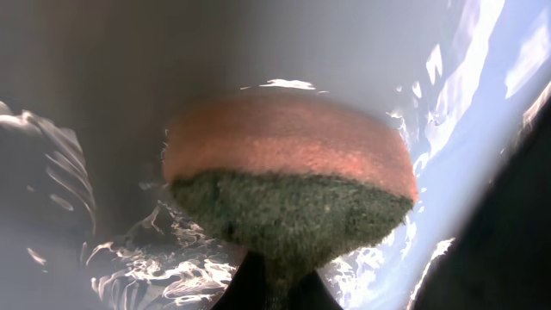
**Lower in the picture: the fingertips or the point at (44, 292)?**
the point at (44, 292)

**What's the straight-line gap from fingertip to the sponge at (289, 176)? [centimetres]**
3.3

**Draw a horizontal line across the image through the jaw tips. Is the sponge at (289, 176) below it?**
no

